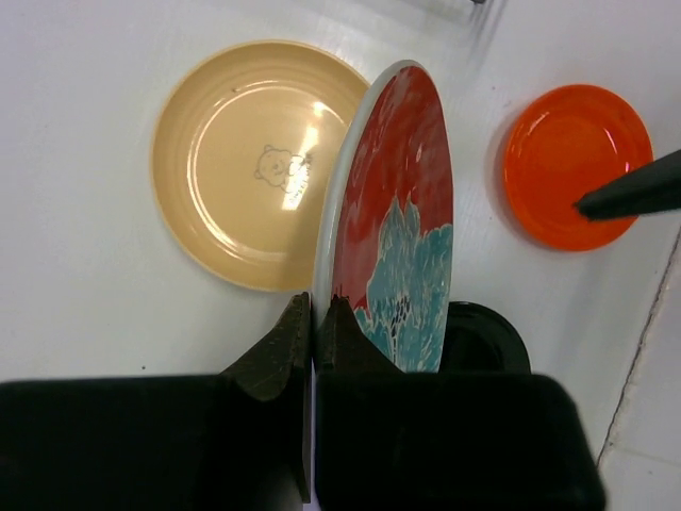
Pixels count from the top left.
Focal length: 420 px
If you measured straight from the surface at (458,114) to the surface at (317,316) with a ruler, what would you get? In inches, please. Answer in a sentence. The surface at (458,114) and the surface at (317,316) are 12.1 inches apart.
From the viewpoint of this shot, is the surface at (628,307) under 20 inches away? yes
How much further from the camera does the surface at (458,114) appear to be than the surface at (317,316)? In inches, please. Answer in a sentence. From the camera, the surface at (458,114) is more distant than the surface at (317,316) by 9.6 inches.
